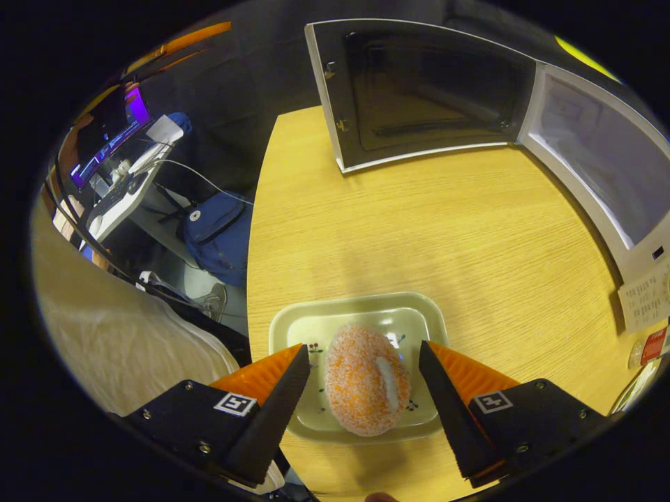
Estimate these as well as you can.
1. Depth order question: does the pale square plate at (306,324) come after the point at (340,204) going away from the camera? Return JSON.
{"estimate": false}
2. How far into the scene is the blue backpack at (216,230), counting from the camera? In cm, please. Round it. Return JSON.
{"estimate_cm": 65}
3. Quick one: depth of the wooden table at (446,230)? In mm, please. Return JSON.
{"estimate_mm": 209}
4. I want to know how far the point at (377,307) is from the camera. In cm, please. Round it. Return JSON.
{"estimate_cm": 18}
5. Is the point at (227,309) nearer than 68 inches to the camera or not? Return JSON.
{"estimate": true}
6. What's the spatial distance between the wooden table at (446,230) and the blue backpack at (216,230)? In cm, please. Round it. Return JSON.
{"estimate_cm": 67}
